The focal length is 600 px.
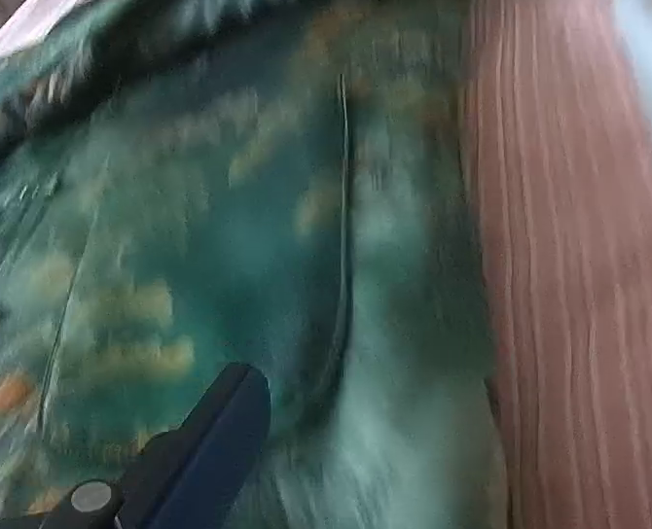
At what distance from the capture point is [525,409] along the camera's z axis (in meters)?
0.158

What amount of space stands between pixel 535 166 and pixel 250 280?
109mm

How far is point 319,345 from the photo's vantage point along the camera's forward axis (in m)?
0.172

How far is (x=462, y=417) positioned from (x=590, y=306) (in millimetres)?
59

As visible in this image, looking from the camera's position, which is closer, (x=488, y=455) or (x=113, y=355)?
(x=488, y=455)

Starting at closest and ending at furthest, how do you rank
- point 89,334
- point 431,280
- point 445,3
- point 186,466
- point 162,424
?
point 186,466 < point 431,280 < point 162,424 < point 89,334 < point 445,3

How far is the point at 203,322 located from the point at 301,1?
19.7 cm

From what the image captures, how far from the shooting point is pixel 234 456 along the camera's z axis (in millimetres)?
98

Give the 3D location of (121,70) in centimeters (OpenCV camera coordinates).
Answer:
(-14.6, -12.5, 37.6)

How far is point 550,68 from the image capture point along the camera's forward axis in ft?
0.757

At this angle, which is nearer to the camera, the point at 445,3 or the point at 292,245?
the point at 292,245

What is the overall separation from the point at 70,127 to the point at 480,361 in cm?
34.5

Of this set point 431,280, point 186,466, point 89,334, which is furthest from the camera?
point 89,334

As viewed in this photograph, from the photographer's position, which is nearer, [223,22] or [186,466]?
[186,466]

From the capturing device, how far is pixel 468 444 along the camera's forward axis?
0.131 meters

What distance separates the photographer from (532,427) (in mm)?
154

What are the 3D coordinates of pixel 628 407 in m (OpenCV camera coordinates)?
(0.079, 0.041, 0.143)

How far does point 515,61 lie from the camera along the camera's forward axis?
0.244m

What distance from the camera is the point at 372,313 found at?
166 millimetres

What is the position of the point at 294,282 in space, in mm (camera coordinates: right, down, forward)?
(-10, 6, 189)

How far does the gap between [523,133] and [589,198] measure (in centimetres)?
4.4

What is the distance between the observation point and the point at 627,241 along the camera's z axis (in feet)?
0.558

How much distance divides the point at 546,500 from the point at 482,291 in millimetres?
62
